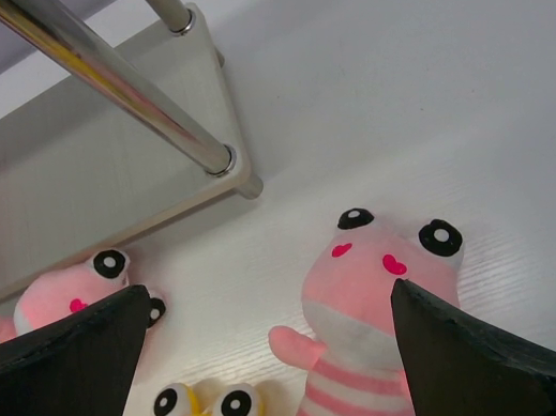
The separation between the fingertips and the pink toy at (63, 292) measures 290 millimeters.
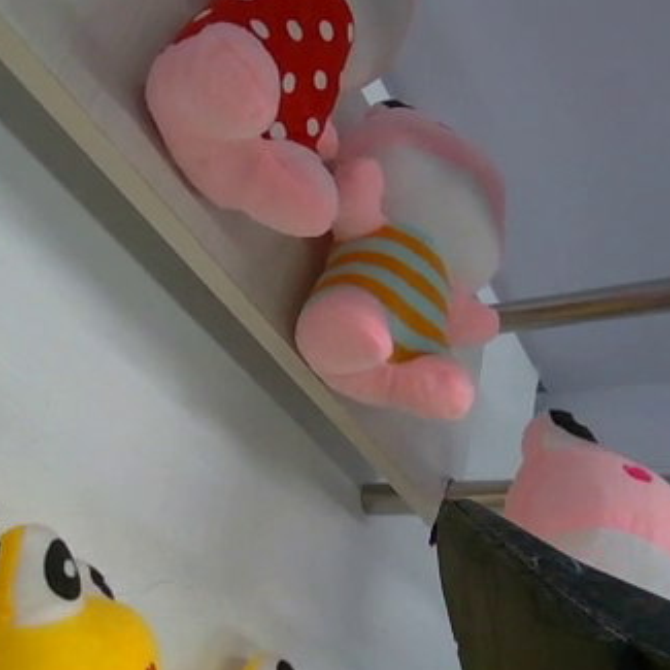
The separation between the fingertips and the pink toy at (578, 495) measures 308 millimeters.
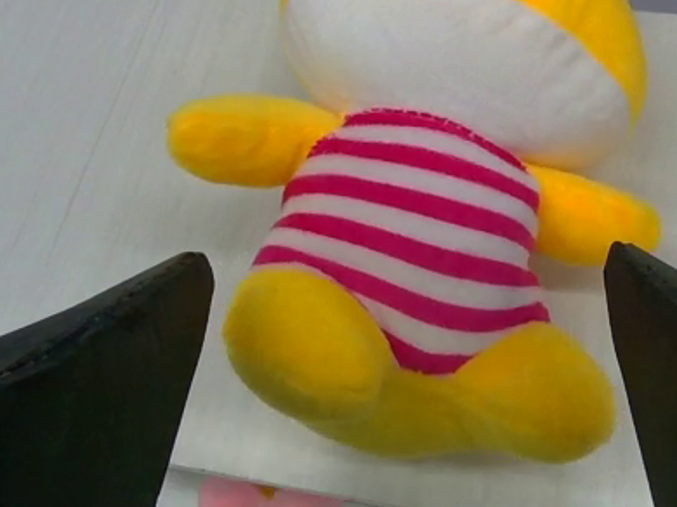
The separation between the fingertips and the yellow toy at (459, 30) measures 68 millimeters.
